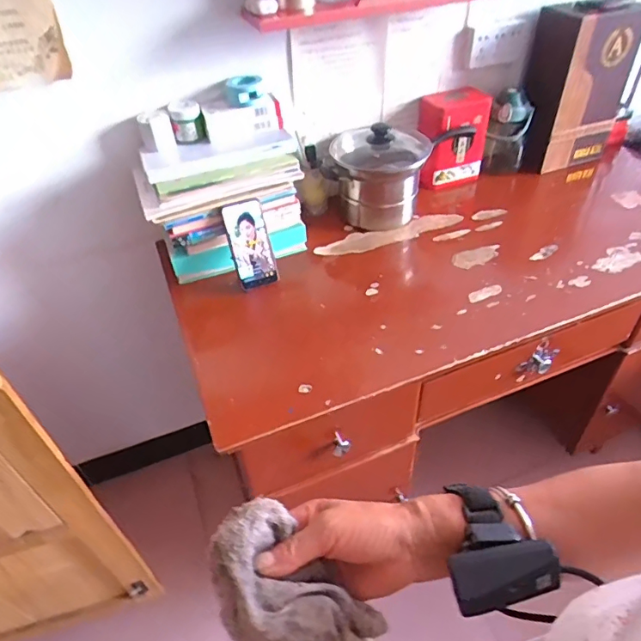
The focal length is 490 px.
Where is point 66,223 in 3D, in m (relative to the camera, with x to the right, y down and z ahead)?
(-0.573, -0.218, 1.108)

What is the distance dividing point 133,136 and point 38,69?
177mm

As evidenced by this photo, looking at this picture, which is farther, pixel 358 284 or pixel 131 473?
pixel 131 473

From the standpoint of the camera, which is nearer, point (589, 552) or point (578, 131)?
point (589, 552)

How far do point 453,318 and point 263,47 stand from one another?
25.21 inches

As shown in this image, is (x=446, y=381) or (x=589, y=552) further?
(x=446, y=381)

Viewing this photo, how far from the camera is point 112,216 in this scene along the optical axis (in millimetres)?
1099

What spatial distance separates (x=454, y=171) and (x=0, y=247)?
1064 millimetres

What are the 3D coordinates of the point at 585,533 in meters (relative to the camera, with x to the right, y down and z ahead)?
(0.185, 0.149, 0.343)

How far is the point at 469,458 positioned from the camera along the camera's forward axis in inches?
58.25

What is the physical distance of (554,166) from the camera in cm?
124.6

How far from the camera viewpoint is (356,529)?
0.349 metres

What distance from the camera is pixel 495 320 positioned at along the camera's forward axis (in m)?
0.855

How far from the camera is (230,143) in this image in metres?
0.959

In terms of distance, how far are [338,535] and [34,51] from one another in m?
0.886

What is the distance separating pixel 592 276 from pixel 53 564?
114.5 cm

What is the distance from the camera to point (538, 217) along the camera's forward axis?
1.018 meters

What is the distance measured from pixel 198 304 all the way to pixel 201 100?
39.4 centimetres

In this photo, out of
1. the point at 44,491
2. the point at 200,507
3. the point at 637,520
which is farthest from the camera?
the point at 200,507

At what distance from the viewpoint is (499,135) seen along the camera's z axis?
111.8 cm

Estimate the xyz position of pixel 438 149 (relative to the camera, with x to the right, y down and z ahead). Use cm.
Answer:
(25.7, -37.3, 106.9)

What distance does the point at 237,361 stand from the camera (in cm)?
110.0

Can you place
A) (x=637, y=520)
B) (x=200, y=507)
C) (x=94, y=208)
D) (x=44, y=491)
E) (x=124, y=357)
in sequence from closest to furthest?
(x=637, y=520)
(x=44, y=491)
(x=94, y=208)
(x=124, y=357)
(x=200, y=507)
